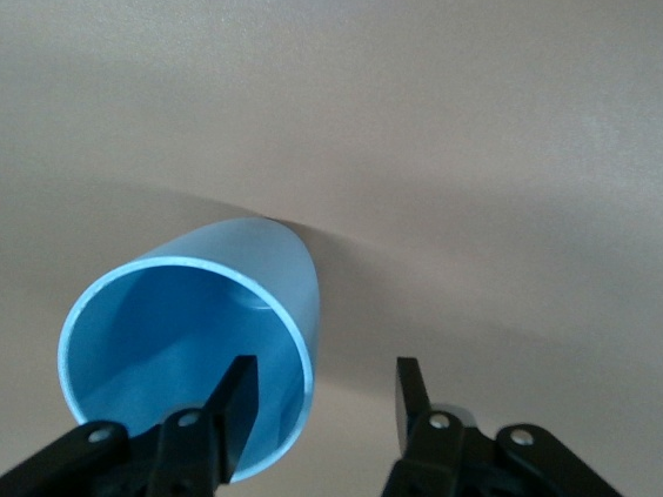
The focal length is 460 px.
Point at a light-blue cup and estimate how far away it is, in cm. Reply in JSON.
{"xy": [153, 333], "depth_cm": 18.1}
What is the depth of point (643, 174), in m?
0.225
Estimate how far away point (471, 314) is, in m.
0.242
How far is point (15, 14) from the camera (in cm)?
21.0
